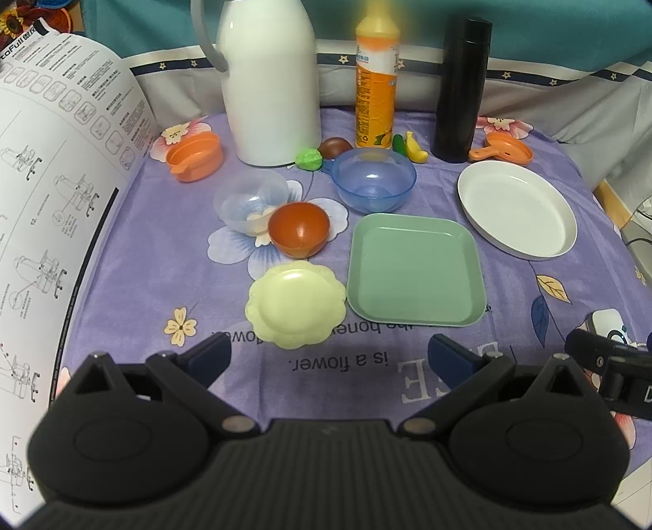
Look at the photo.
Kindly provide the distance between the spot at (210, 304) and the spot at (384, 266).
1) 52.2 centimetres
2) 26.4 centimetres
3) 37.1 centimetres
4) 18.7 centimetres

4

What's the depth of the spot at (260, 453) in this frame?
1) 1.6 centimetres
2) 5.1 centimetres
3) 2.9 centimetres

2

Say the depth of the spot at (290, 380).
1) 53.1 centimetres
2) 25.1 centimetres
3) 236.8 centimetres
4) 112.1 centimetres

2

